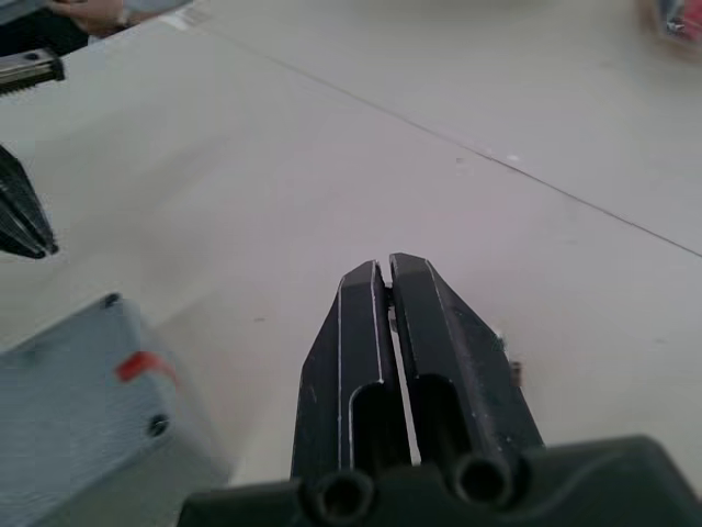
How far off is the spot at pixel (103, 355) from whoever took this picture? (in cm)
14.9 centimeters
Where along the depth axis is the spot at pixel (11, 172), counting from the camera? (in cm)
16.0 centimeters
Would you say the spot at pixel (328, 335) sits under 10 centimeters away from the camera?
Yes
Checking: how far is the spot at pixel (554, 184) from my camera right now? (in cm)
27.8 centimeters
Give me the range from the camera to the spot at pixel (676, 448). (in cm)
16.5 centimeters
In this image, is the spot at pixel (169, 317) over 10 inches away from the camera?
No
